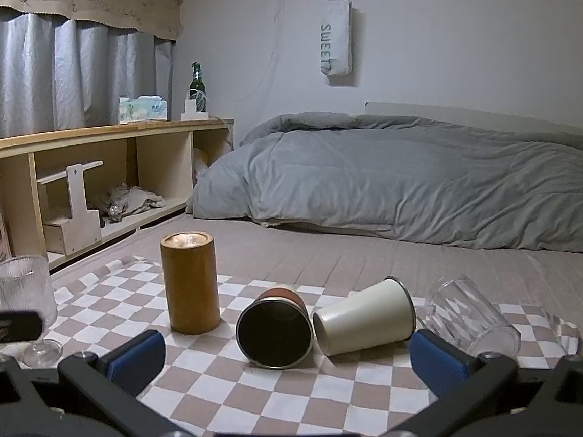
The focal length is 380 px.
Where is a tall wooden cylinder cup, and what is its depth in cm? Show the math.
Location: (189, 282)
Endpoints: (185, 232), (196, 334)
Span in pixels = √((196 − 185)² + (334 − 232)²) = 103 px
True span ≈ 13.4 cm
Distance from the camera = focal length × true span / span in pixels = 380 × 13.4 / 103 = 49.4 cm
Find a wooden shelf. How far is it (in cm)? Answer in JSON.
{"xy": [26, 170], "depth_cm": 66.0}
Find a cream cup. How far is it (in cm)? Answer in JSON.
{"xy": [365, 323], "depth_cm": 42.2}
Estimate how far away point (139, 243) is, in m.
0.962
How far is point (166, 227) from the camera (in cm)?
110.5
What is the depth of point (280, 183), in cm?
119.1
